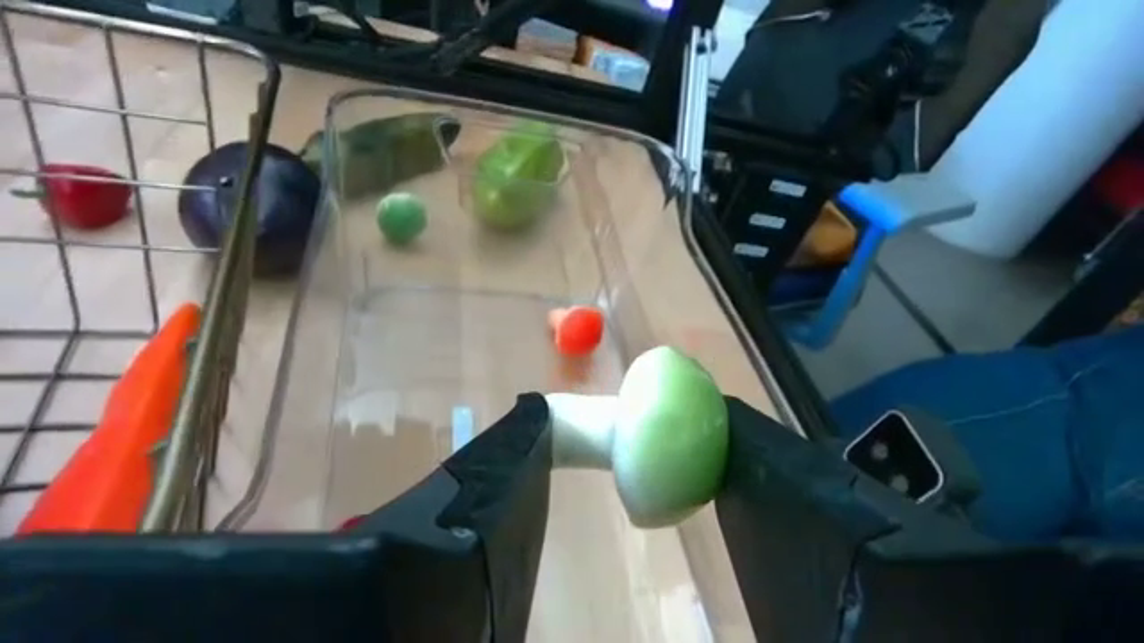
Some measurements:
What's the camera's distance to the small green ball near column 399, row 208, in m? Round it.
0.35m
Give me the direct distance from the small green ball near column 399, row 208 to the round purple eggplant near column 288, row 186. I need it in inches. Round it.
3in
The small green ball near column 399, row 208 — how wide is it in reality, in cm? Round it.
3cm
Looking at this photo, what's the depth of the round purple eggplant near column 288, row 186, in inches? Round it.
11in
